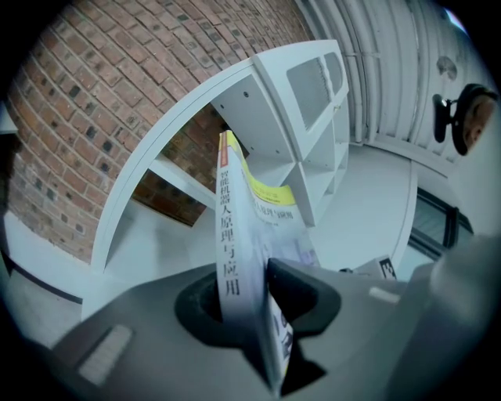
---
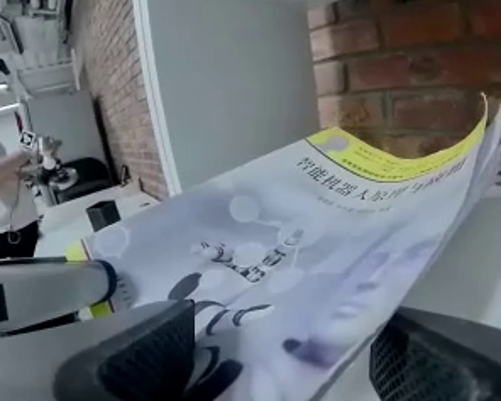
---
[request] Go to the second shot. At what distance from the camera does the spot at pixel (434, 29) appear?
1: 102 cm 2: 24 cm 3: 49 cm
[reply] 2
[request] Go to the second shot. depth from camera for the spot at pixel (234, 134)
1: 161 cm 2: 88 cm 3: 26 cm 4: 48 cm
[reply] 3
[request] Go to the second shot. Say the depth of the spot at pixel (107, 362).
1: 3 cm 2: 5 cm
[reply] 2
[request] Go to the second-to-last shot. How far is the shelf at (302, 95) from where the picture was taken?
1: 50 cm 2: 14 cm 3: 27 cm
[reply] 3
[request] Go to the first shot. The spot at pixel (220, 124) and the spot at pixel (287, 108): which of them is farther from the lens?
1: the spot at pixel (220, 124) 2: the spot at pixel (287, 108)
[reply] 1
